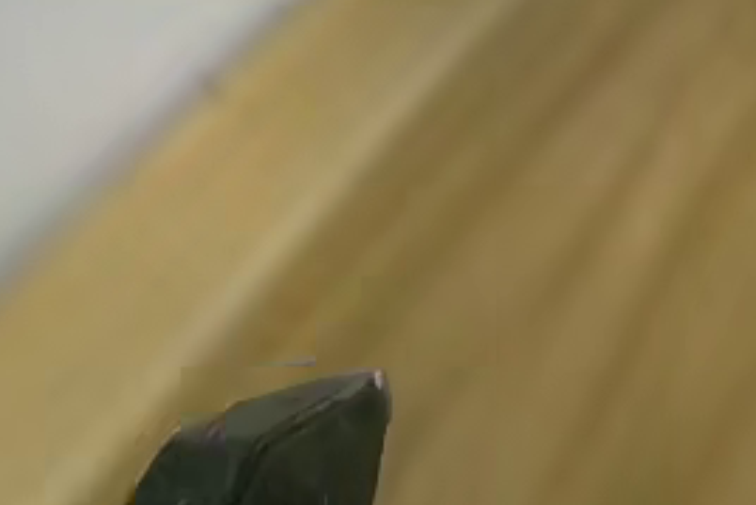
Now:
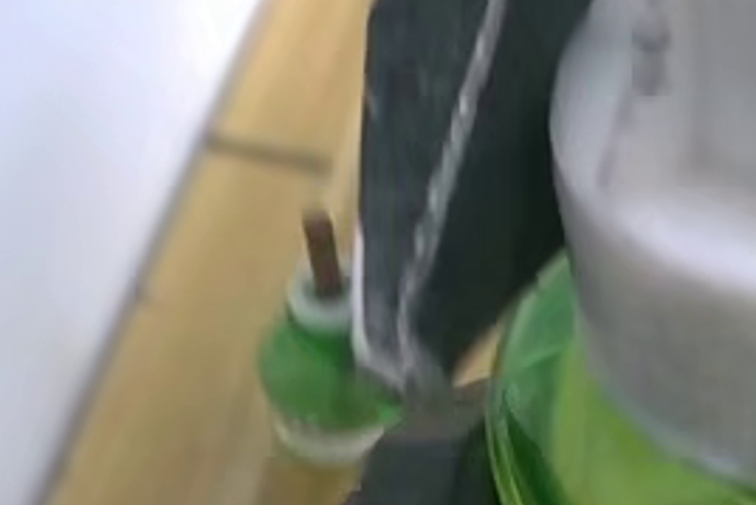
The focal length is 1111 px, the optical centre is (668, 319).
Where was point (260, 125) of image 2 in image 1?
out of view
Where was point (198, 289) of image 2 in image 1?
out of view
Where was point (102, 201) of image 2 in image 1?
out of view
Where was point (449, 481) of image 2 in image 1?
on the gripper
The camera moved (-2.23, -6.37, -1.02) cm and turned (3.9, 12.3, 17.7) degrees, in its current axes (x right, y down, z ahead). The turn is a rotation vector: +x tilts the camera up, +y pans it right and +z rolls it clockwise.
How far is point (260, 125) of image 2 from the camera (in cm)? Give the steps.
Match in image 1: out of view, so can't triangulate
Depth ≈ 41.9 cm
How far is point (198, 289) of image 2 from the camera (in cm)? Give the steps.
Match in image 1: out of view, so can't triangulate
Depth ≈ 37.3 cm
